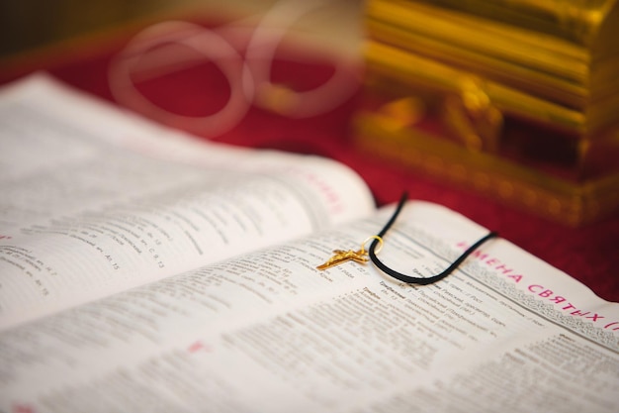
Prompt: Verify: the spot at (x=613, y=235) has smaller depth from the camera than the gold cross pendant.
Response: No

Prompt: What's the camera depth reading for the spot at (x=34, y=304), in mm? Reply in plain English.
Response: Close to 374mm.

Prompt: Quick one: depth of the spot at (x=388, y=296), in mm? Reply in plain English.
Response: 384mm from the camera.

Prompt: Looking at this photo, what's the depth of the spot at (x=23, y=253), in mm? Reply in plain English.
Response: It's 393mm away.

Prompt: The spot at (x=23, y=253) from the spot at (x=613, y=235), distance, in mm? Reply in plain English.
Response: About 229mm.

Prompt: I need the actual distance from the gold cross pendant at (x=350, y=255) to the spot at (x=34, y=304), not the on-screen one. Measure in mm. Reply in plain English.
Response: Somewhere around 106mm.

